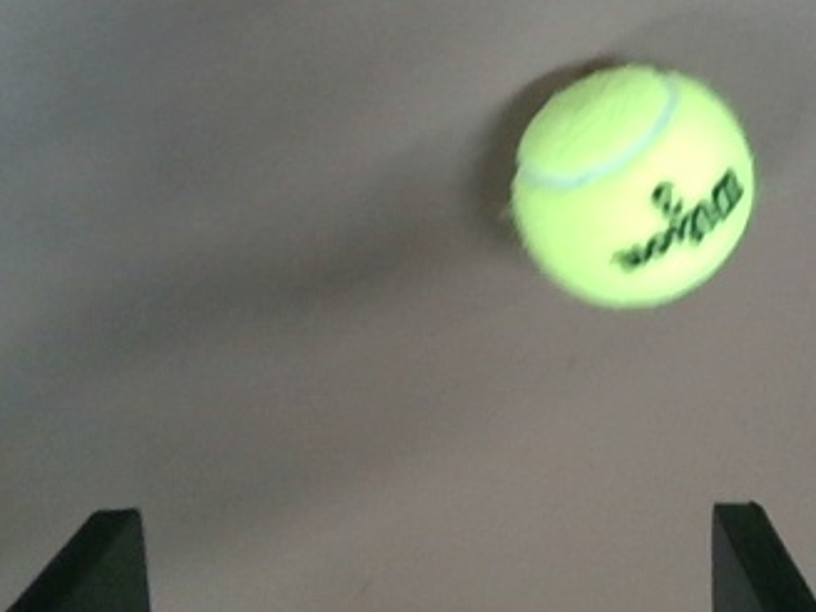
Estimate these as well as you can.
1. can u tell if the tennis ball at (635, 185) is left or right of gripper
right
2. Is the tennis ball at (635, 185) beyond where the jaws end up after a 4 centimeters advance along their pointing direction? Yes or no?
yes
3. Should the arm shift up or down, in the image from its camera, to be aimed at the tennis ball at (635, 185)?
up
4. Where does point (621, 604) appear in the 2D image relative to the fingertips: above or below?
below
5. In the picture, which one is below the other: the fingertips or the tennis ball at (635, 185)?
the fingertips
